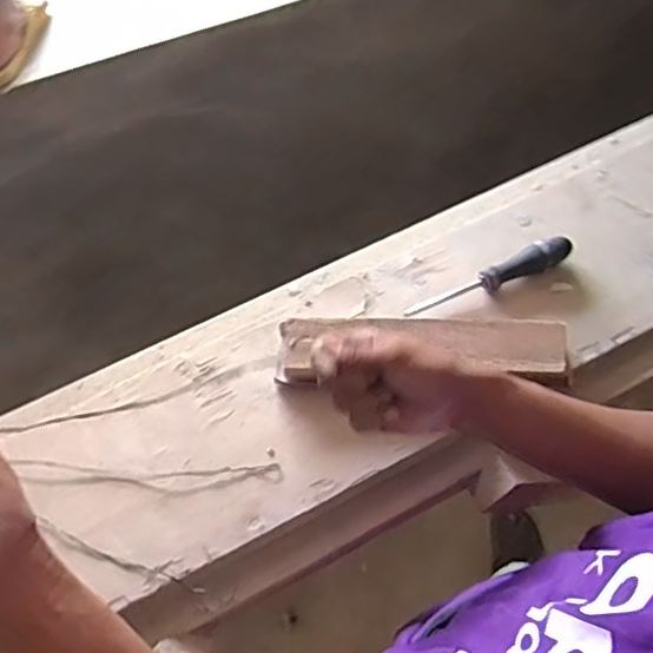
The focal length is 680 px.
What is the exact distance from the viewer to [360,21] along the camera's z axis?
1.28 m

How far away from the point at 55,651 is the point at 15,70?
91.5 centimetres

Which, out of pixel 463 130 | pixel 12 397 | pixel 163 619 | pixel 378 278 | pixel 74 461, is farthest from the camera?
pixel 463 130

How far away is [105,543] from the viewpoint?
1.995 feet

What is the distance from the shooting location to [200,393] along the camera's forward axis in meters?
0.68

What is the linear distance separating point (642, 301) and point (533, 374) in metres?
0.17

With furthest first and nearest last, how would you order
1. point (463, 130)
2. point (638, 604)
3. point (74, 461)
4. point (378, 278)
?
point (463, 130) > point (378, 278) > point (74, 461) > point (638, 604)

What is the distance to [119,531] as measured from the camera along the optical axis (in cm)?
61.4

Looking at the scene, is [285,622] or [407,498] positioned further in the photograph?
[285,622]

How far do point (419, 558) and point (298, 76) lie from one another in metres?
1.06

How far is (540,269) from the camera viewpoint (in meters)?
0.72

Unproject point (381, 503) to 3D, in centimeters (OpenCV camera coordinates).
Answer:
(5.1, 16.6, 63.2)

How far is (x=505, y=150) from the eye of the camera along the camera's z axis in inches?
60.80

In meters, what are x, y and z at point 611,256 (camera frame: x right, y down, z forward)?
(0.311, -0.077, 0.739)

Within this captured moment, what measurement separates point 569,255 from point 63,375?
3.564ft

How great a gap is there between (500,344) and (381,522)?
20.3cm

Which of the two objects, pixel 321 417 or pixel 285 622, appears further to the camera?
pixel 285 622

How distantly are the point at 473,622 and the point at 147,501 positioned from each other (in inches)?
12.39

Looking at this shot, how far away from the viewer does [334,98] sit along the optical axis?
1.48m

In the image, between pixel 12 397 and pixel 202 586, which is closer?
pixel 202 586

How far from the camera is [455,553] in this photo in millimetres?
1447

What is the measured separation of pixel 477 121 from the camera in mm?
1481

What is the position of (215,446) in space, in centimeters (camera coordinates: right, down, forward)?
(-10.6, 11.4, 64.5)
